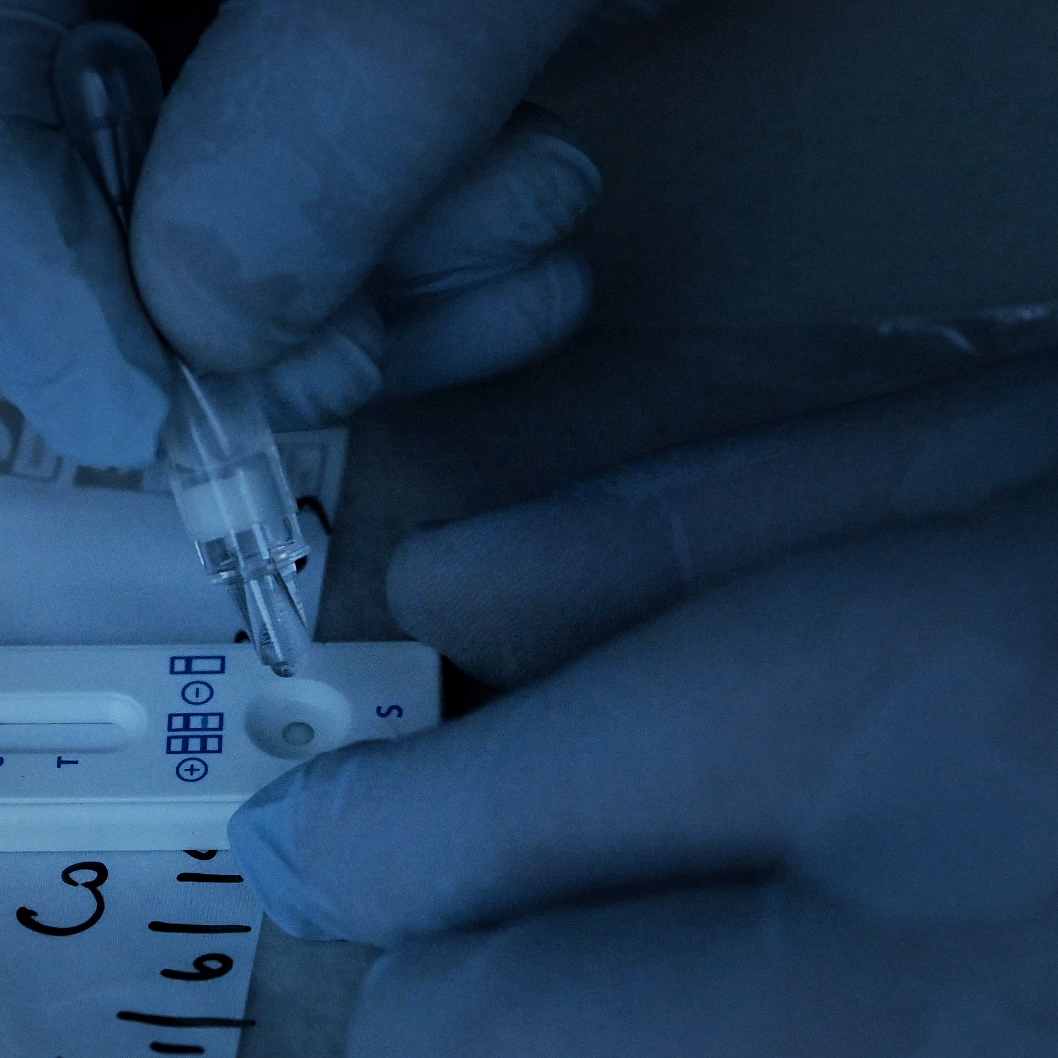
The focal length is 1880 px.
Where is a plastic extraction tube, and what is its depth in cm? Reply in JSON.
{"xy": [202, 410], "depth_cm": 15.9}
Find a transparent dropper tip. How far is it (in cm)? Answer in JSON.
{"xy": [276, 618], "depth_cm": 16.2}
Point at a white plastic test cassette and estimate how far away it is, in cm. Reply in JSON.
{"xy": [3, 741], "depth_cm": 16.9}
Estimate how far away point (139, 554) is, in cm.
18.2
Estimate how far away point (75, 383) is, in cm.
15.7
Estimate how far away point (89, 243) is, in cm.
15.4
